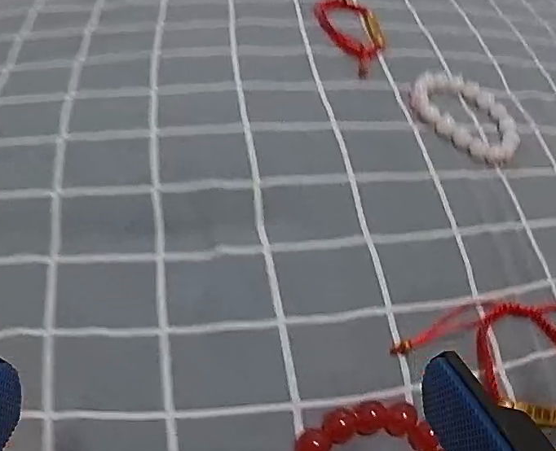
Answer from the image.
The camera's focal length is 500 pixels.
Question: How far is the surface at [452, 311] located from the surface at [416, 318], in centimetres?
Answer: 2.0 centimetres

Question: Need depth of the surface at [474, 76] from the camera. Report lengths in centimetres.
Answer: 32.9 centimetres

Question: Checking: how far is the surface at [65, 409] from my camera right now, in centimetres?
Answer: 17.5 centimetres

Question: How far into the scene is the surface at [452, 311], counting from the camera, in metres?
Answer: 0.222 metres

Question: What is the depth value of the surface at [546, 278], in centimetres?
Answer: 24.1 centimetres

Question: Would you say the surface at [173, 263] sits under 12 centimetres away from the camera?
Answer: No

